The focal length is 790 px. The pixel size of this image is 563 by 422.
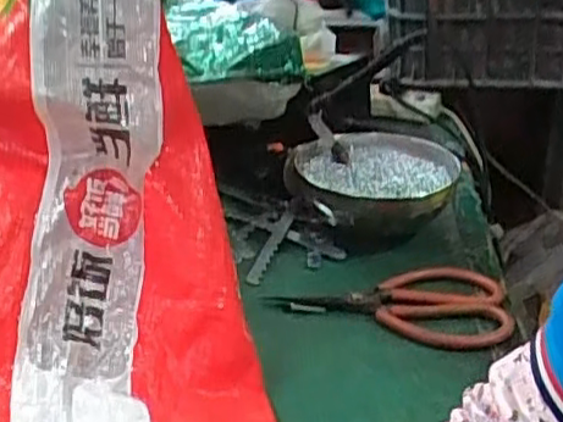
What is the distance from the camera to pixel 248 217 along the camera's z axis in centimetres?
72.6

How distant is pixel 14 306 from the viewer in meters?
0.466

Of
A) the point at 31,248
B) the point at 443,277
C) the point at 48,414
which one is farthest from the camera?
the point at 443,277

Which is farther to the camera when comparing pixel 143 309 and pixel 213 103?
pixel 213 103

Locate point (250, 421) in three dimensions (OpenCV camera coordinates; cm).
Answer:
(-1.9, 13.2, 49.3)

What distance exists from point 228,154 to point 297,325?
19.5 cm

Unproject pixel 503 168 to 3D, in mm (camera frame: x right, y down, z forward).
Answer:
(306, -58, 1099)

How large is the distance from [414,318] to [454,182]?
0.574ft

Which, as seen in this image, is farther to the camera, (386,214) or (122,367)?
(386,214)

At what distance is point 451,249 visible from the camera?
30.17 inches

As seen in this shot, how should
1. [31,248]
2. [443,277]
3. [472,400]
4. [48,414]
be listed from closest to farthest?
[472,400]
[48,414]
[31,248]
[443,277]

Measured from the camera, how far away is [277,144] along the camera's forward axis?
74.9cm

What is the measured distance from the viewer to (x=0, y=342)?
0.455 meters

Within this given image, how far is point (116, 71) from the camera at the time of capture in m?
0.453

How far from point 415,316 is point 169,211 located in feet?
0.714

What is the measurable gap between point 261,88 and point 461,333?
0.257 meters

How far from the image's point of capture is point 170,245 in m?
0.510

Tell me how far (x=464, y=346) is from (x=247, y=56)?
288 millimetres

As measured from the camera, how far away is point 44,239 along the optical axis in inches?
19.04

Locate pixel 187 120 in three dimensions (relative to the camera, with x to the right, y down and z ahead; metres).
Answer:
(-0.060, -0.058, 0.503)

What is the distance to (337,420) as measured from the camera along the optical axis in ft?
1.714

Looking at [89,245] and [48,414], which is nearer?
[48,414]

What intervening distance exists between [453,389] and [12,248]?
0.308 m
